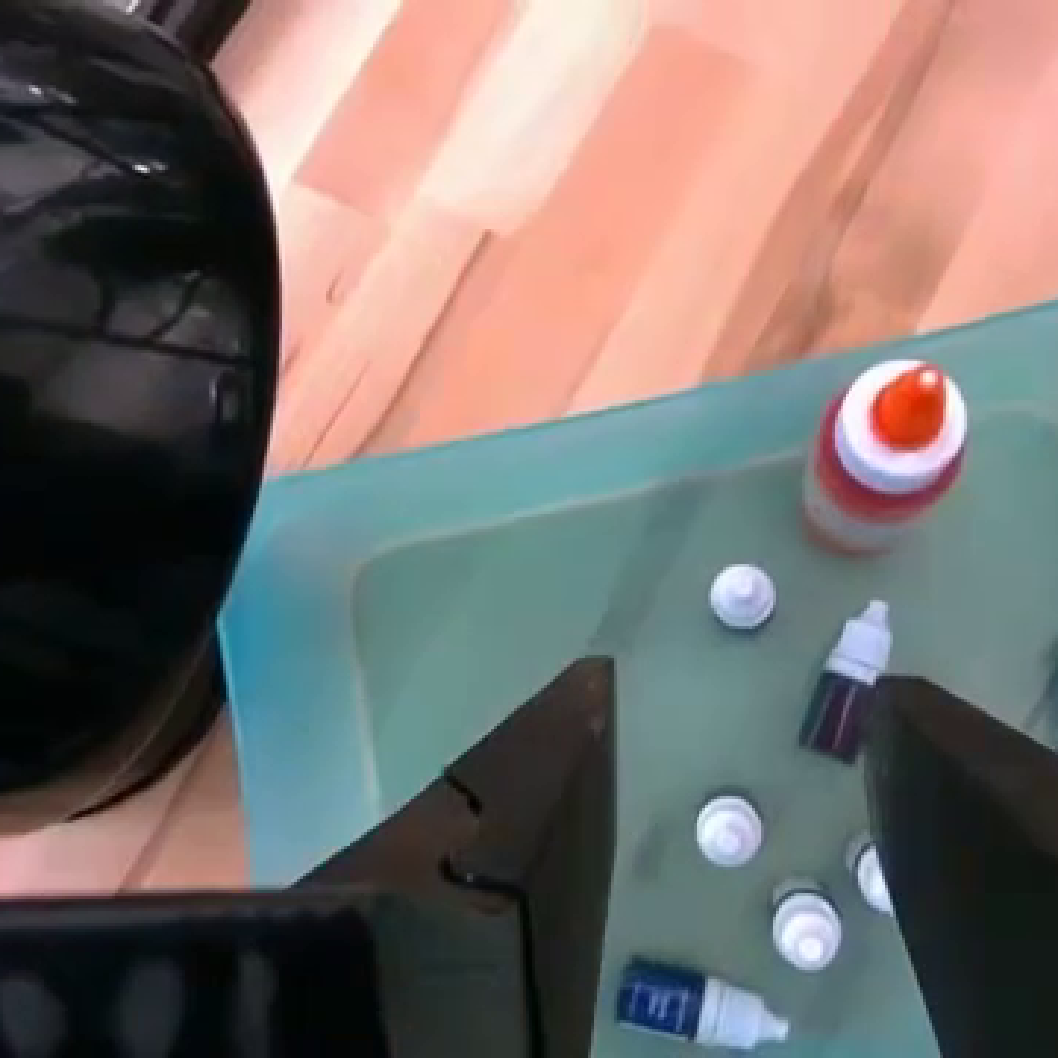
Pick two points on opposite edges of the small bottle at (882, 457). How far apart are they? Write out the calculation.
True size ≈ 3.3 cm
Endpoints: (817, 433), (952, 483)
Size in the image = √((952 - 817)² + (483 - 433)²) = 144 px
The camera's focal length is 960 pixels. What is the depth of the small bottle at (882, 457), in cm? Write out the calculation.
Distance from the camera = focal length · true size / size in the image = 960 · 3.3 / 144 = 22.0 cm
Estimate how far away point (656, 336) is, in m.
0.32
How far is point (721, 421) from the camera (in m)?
0.30
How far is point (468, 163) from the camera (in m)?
0.33
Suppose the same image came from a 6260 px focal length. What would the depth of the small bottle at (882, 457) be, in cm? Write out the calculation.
Distance from the camera = focal length · true size / size in the image = 6260 · 3.3 / 144 = 143.5 cm
